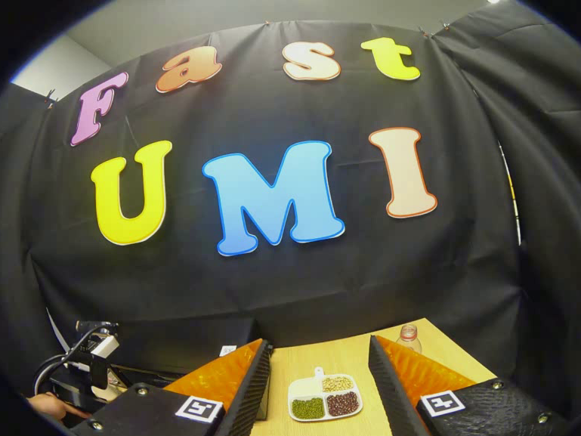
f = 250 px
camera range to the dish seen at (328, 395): 15.0 inches
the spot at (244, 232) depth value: 24.0 inches
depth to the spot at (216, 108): 22.7 inches
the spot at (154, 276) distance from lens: 24.0 inches
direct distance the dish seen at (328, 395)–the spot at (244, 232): 19.3 inches
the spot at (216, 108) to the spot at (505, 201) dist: 35.0 inches
